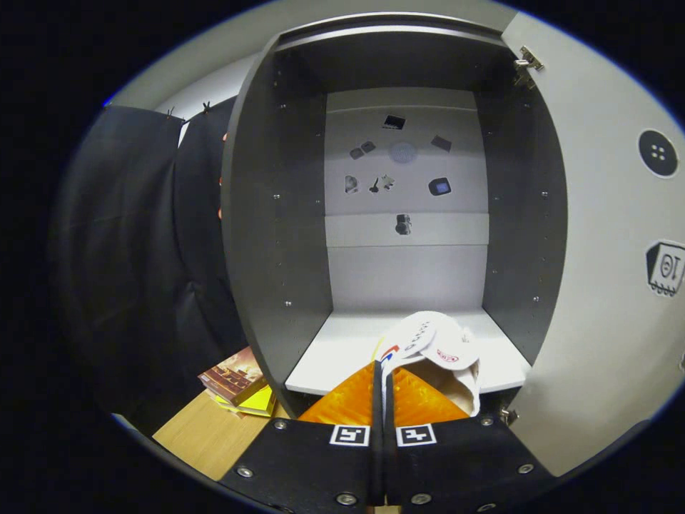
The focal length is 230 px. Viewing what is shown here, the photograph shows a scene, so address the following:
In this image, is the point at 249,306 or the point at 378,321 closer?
the point at 249,306

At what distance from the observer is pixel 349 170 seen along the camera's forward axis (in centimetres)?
46.9

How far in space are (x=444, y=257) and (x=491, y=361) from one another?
265 mm

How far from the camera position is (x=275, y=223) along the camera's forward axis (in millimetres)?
294

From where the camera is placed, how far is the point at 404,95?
0.408 meters

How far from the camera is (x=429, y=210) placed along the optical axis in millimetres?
442

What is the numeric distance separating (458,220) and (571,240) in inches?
11.51

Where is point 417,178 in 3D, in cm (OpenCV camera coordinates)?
(14.6, -18.6, 43.8)

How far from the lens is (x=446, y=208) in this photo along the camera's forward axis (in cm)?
43.1

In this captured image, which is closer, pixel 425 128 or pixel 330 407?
pixel 330 407

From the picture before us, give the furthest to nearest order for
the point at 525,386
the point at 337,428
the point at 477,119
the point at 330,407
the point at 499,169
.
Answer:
the point at 477,119 > the point at 499,169 > the point at 525,386 > the point at 330,407 > the point at 337,428

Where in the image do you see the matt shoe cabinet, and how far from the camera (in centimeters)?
(278, 213), 30.2 centimeters

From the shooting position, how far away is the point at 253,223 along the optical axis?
248 millimetres

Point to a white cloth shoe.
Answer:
(437, 350)

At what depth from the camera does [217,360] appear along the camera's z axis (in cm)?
85.4

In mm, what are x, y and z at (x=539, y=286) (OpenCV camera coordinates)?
(241, 40, 211)

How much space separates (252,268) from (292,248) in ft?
0.346

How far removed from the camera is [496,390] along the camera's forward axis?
0.195 meters

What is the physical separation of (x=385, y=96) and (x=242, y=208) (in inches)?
18.17
